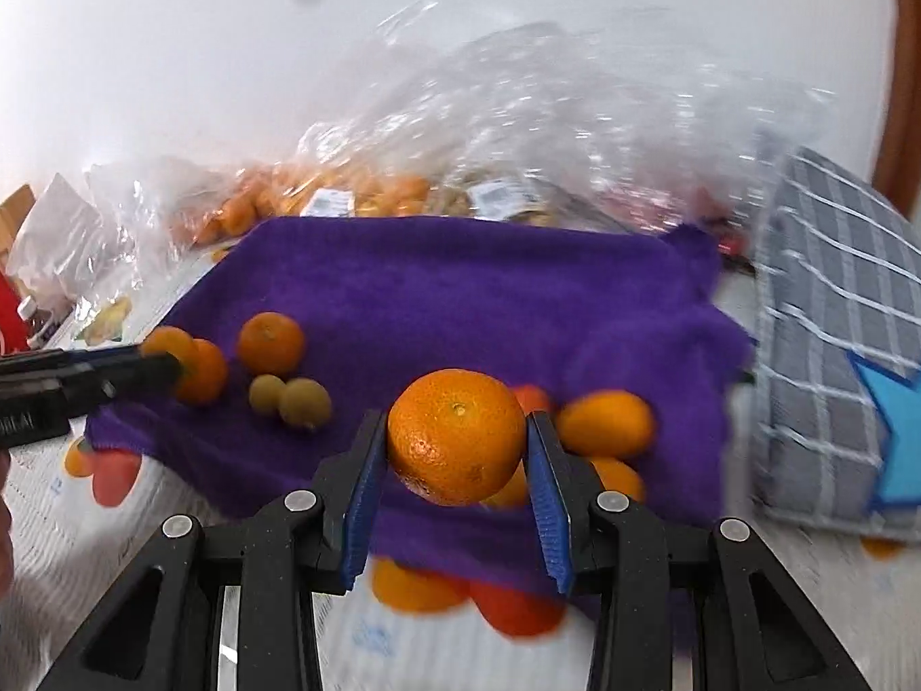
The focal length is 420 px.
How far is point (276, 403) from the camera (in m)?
0.203
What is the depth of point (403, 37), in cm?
35.0
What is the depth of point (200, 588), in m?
0.054
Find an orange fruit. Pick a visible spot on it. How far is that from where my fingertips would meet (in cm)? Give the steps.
Where the fingertips would meet: pixel (458, 429), depth: about 12.9 cm
Orange fruit: pixel (454, 424), depth: about 10.1 cm
Forward = object depth - fingertip depth = 10.1 - 12.9 = -2.8 cm
Right of the fingertips: about -0.1 cm
Down from the fingertips: about -0.9 cm
Straight-line distance = sqrt(forward^2 + right^2 + down^2) = sqrt((-2.8)^2 + (-0.1)^2 + (-0.9)^2) = 2.9 cm
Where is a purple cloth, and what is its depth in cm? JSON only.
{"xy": [574, 314], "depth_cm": 25.2}
